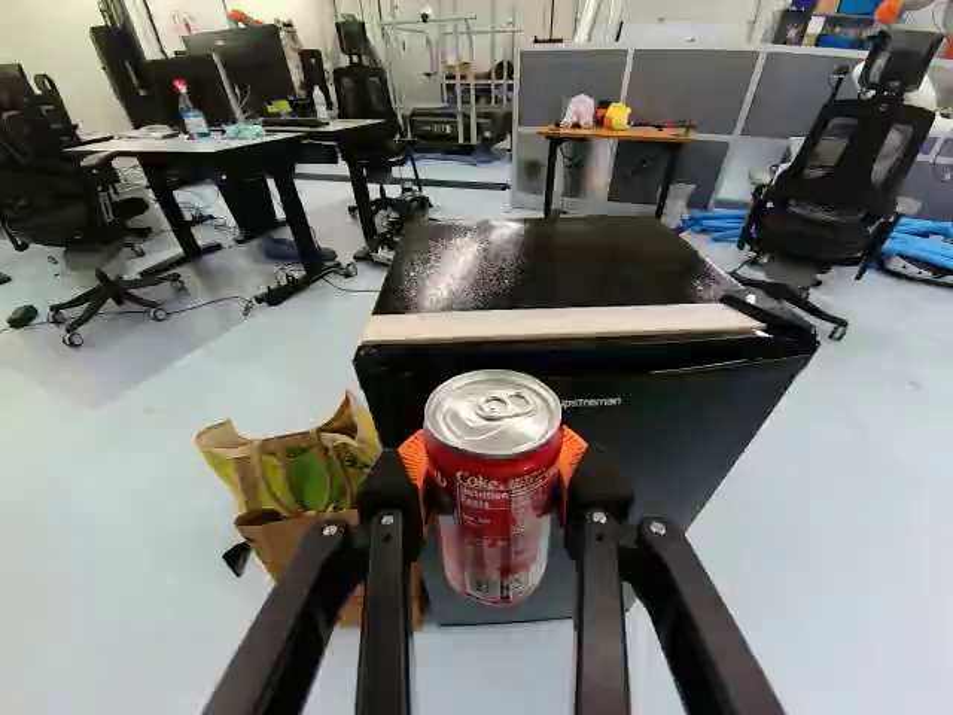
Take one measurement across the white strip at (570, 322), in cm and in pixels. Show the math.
Actual span ≈ 42.1 cm
Edges: (365, 329), (749, 317)
Span in pixels = √((749 − 365)² + (329 − 317)²) = 384 px
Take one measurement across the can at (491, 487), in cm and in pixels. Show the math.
Actual span ≈ 4.7 cm
Edges: (440, 487), (553, 487)
Span in pixels = 553 − 440 = 113 px
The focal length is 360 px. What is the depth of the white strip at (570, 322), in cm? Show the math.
Depth = focal length × actual span / span in pixels = 360 × 42.1 / 384 = 39.5 cm
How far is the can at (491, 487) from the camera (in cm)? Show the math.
Depth = focal length × actual span / span in pixels = 360 × 4.7 / 113 = 15.0 cm
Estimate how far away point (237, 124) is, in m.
1.743
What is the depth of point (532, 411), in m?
0.150
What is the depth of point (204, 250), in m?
2.720
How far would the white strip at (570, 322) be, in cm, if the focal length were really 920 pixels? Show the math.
Depth = focal length × actual span / span in pixels = 920 × 42.1 / 384 = 100.9 cm
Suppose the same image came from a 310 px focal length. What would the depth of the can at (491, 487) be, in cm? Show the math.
Depth = focal length × actual span / span in pixels = 310 × 4.7 / 113 = 12.9 cm
